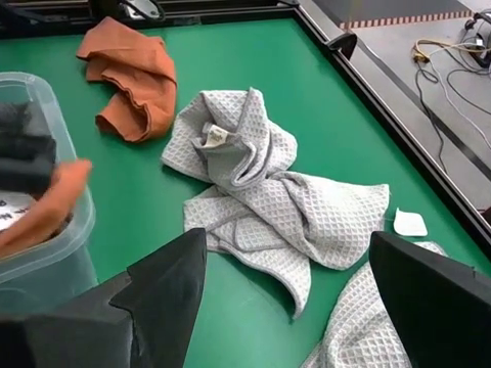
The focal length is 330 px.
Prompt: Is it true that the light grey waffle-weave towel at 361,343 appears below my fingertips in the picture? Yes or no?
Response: Yes.

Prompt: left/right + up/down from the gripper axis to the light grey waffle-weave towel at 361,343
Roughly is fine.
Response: 3in to the right and 7in down.

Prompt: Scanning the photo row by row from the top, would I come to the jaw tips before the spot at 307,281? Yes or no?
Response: Yes.

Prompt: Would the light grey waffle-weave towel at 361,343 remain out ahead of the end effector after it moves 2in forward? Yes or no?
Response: Yes.

